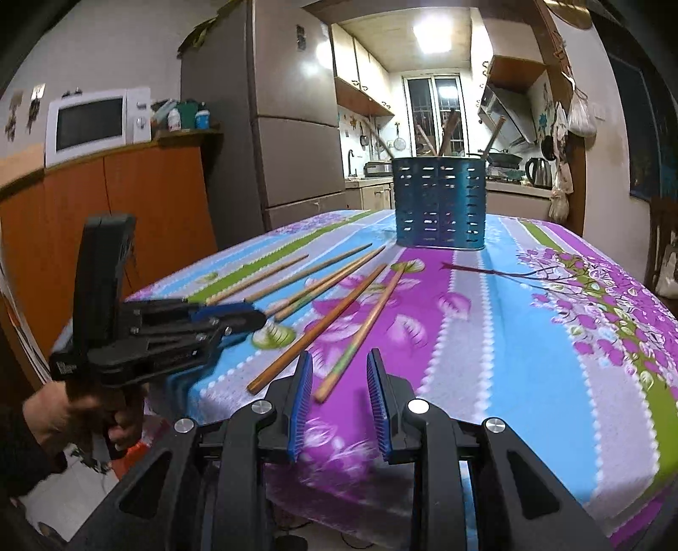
> closer one? pixel x=449, y=313 / pixel x=415, y=204
Pixel x=449, y=313.
> Check the photo: how much farther is pixel x=383, y=204 than pixel x=343, y=389, in cm?
194.7 cm.
> Check whether pixel x=432, y=90 lies at a greater depth than pixel x=265, y=239. Return a boolean.
True
